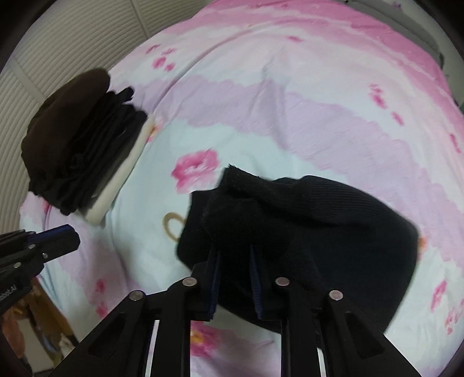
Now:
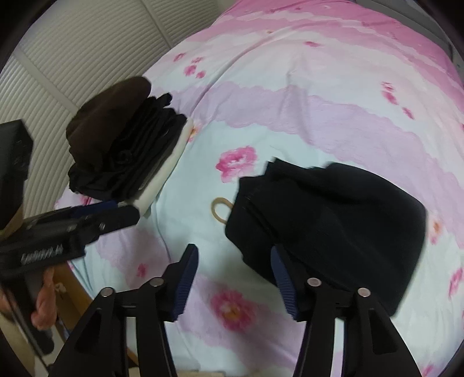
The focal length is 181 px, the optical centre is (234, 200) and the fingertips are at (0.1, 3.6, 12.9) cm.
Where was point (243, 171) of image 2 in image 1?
[202, 180]
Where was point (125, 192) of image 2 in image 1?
[77, 201]
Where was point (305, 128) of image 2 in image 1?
[279, 129]
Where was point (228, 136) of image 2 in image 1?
[188, 137]
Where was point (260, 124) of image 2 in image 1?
[226, 123]
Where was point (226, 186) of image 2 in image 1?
[180, 199]
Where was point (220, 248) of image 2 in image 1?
[174, 270]
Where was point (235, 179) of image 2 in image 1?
[190, 191]
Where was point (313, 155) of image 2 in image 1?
[286, 162]
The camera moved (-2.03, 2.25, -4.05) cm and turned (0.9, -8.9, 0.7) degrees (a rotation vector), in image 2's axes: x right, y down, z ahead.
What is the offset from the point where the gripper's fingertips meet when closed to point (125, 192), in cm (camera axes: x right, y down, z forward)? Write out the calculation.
Match in image 1: (77, 201)
Lens distortion: too large to triangulate
Estimated depth: about 28.3 cm
Right of the camera: about -19.6 cm
Down from the camera: about -1.5 cm
Offset = (right, down, depth) - fingertips = (-19.6, -1.5, 28.3) - (0.1, 3.6, 12.9) = (-19.7, -5.1, 15.4) cm
Between the fingers? no
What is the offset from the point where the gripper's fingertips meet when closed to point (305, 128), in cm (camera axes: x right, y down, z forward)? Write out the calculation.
Match in image 1: (279, 129)
Lens distortion: too large to triangulate
Estimated depth: about 27.7 cm
Right of the camera: about 12.3 cm
Down from the camera: about -12.4 cm
Offset = (right, down, depth) - fingertips = (12.3, -12.4, 27.7) - (0.1, 3.6, 12.9) = (12.2, -16.0, 14.8) cm
Between the fingers? no
